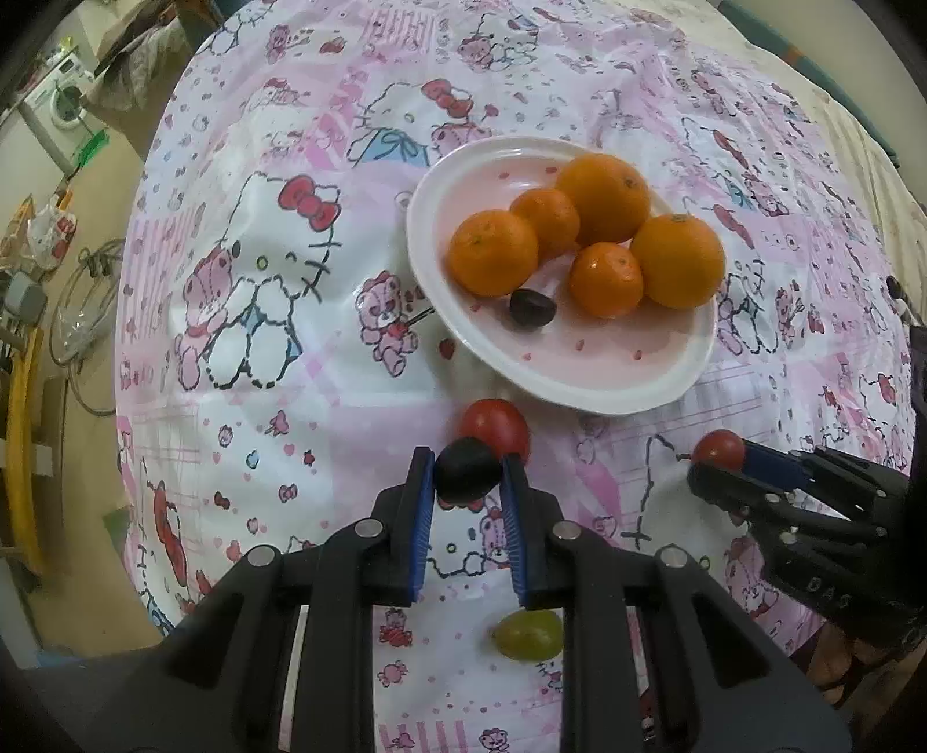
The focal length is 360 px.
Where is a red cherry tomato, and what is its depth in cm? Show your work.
Location: (493, 421)
Opposite edges: (467, 409), (529, 445)
Span in pixels = sqrt((529 - 467)^2 + (445 - 409)^2) = 72 px
Physical span ≈ 3.2 cm
Depth = focal length * physical span / span in pixels = 360 * 3.2 / 72 = 16.0 cm
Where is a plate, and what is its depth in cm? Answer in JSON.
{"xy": [629, 364], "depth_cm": 18.6}
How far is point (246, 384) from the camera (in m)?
0.15
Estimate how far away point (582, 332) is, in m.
0.19
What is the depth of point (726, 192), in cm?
23.8
